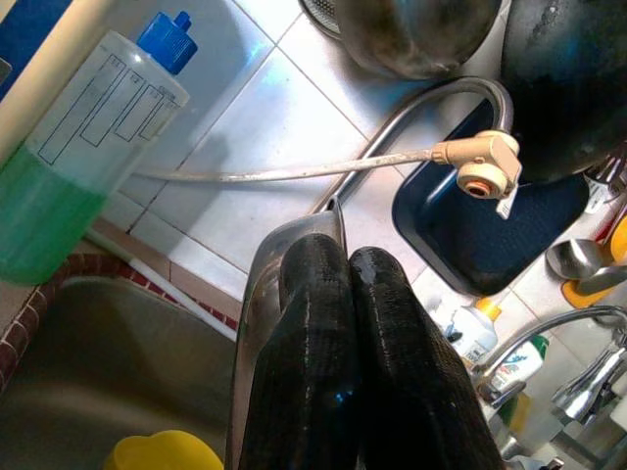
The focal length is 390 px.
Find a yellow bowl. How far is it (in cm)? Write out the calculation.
Position in the image: (168, 449)
Endpoints: (113, 450), (212, 450)
Span in pixels = 212 − 113 = 99 px
True span ≈ 9.7 cm
Depth = focal length × true span / span in pixels = 390 × 9.7 / 99 = 38.2 cm
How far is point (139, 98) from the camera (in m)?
0.236
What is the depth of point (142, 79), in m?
0.233
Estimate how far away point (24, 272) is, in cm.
25.1
